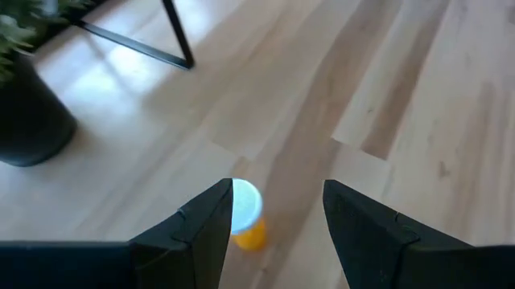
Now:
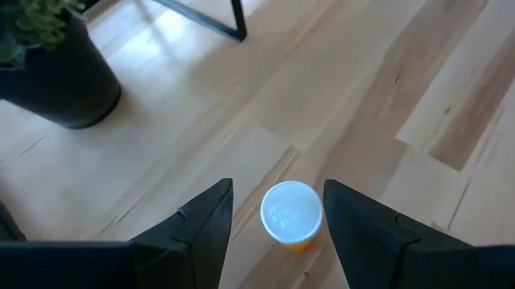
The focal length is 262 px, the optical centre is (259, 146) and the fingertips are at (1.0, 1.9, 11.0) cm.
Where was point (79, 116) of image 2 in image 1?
[29, 153]
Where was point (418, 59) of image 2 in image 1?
[343, 70]
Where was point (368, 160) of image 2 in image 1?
[309, 161]
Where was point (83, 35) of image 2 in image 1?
[31, 72]
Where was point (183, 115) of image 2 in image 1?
[139, 141]
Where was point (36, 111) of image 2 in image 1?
out of view
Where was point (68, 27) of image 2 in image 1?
[16, 66]
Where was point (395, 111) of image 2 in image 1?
[329, 116]
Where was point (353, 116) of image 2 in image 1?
[294, 123]
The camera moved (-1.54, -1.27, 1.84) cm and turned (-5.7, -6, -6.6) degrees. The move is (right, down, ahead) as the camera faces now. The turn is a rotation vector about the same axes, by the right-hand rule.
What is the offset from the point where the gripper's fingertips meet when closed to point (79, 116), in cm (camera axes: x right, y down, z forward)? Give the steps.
In image 1: (29, 153)
Lens distortion: small, but the shift is too small to rely on once the turn is undone
Depth by eye ≈ 21.5 cm
Right of the camera ≈ -15.0 cm
Down from the camera ≈ -2.5 cm
From the fingertips = (right, down, depth) - fingertips = (-15.0, -2.5, 21.5) - (1.0, 1.9, 11.0) = (-16.0, -4.4, 10.5) cm
If I closed now, would that point be between the fingertips? no
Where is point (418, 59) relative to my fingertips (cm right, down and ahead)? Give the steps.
In image 1: (343, 70)
Lens distortion: small
Without the rotation = (343, 70) rotated by (5.7, 6, 6.6) degrees = (388, 50)
Disparity in x = 388 - 418 = -30 px
Pixels from centre = 388 - 259 = 129 px
Depth = (focal length * move right - pixels from centre * move ahead) / disparity = (262 * (-1.54) - 129 * 1.84) / (-30) = (-403.48 - 237.36) / (-30) = -640.84 / (-30) = 21.4 cm
Right of the camera ≈ 13.2 cm
Down from the camera ≈ -7.3 cm
From the fingertips = (right, down, depth) - fingertips = (13.2, -7.3, 21.4) - (1.0, 1.9, 11.0) = (12.2, -9.2, 10.4) cm
If I closed now, would that point be between the fingertips? no
